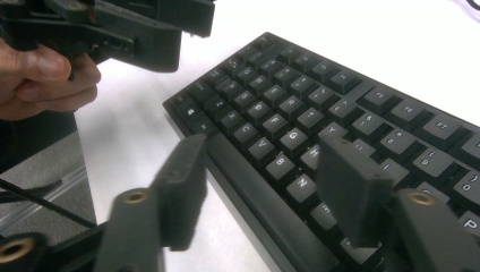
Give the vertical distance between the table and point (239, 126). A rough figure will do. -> It's 18 mm up.
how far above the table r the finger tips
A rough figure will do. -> The drop is 58 mm.
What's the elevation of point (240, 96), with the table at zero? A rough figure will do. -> It's 21 mm up.
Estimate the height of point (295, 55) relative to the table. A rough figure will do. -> It's 21 mm up.
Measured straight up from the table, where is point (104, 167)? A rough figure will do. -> It's 0 mm up.
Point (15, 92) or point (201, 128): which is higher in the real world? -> Point (15, 92) is higher.
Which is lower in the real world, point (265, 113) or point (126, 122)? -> It's point (126, 122).
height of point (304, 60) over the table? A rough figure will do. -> Its height is 23 mm.
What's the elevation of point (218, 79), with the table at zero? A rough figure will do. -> Its height is 19 mm.
